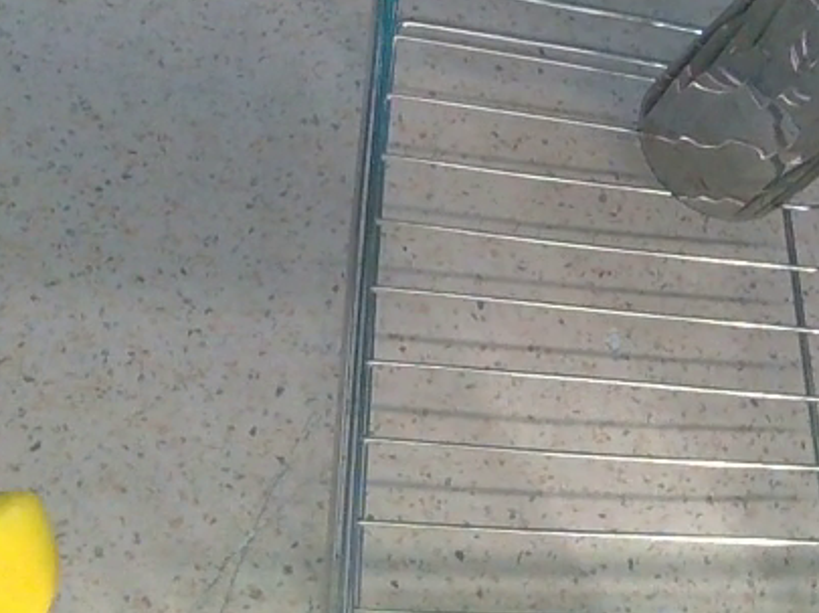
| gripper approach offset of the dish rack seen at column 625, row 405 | 21.4 centimeters |
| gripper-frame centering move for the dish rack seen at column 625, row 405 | 8.1 centimeters right, then 14.6 centimeters down |
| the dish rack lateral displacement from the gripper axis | 8.1 centimeters right |
